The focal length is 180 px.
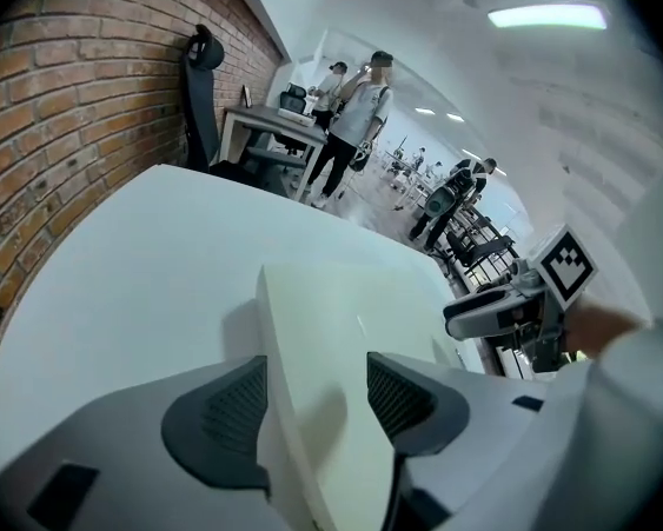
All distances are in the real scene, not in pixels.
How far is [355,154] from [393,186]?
3809 mm

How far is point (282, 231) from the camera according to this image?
0.316m

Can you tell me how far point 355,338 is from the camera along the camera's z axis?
158 mm

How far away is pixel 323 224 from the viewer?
1.311ft

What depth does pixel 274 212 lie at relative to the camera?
34.1cm

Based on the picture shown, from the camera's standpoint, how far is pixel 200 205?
25.6cm

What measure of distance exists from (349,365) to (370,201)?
10.807ft

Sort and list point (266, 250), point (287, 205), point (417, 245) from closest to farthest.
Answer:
point (266, 250)
point (287, 205)
point (417, 245)

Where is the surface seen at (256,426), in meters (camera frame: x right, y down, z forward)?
(-0.039, 0.086, 0.069)

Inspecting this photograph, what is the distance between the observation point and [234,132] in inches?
45.06

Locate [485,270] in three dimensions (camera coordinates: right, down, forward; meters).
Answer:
(2.838, 0.066, 2.746)

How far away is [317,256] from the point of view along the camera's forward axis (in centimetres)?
32.1

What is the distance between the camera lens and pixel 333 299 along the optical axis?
177 mm

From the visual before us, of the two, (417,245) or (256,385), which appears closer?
(256,385)

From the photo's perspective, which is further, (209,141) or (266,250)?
(209,141)

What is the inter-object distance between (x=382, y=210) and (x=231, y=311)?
3277 mm

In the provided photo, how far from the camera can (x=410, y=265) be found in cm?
49.7

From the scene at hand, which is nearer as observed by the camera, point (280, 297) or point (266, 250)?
point (280, 297)

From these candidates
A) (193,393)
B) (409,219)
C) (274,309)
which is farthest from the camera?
(409,219)

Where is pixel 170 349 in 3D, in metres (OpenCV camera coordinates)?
(-0.156, 0.081, 0.125)

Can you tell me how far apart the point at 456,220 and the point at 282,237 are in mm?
3703

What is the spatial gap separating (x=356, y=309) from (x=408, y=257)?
0.403m

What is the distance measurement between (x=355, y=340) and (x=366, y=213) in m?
2.697
